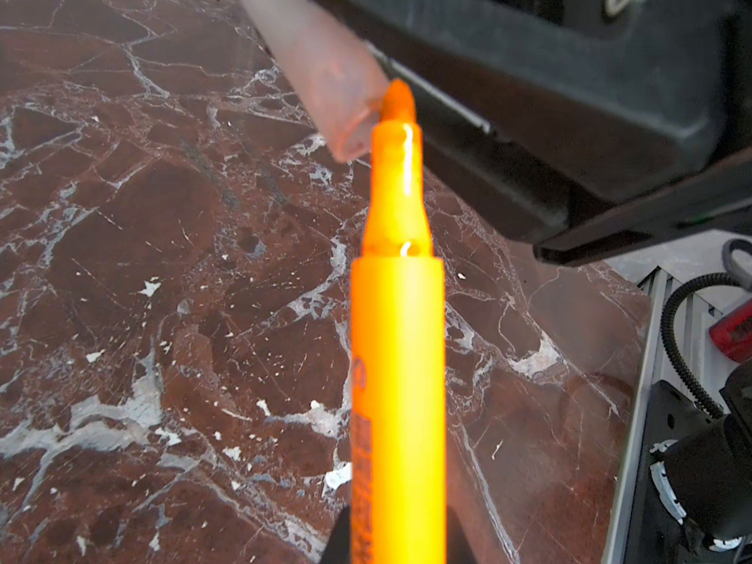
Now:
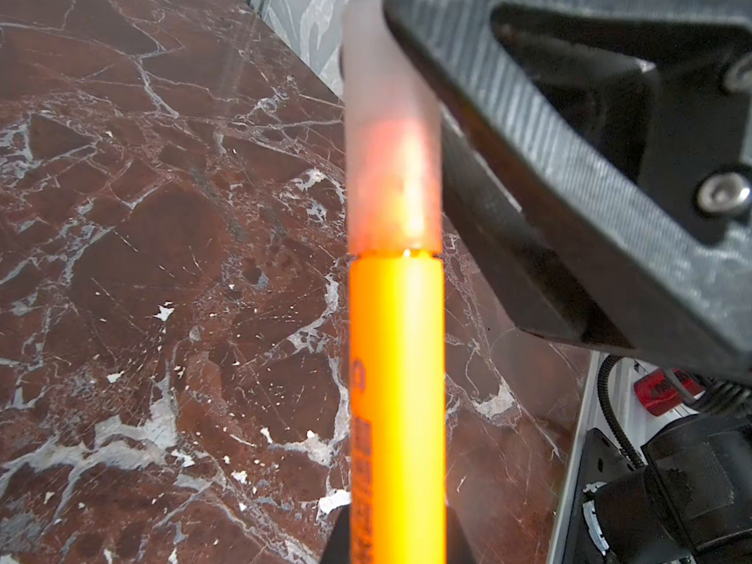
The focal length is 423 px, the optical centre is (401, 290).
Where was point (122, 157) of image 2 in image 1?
[108, 139]
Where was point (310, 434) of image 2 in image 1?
[314, 404]
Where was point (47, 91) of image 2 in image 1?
[33, 85]
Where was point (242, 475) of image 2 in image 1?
[235, 452]
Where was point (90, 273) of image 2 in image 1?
[70, 254]
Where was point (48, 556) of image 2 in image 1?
[15, 546]
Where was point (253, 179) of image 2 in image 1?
[249, 149]
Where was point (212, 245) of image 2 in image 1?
[204, 217]
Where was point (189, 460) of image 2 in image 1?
[175, 438]
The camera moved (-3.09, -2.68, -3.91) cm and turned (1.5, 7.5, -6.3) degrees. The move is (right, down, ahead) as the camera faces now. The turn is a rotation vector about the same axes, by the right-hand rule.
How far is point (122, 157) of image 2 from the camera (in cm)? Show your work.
In image 1: (108, 139)
Lens distortion: small, but non-square pixels can throw off triangulation
Depth ≈ 33.3 cm
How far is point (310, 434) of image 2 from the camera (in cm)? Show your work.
In image 1: (314, 404)
Lens distortion: small, but non-square pixels can throw off triangulation
Depth ≈ 28.1 cm
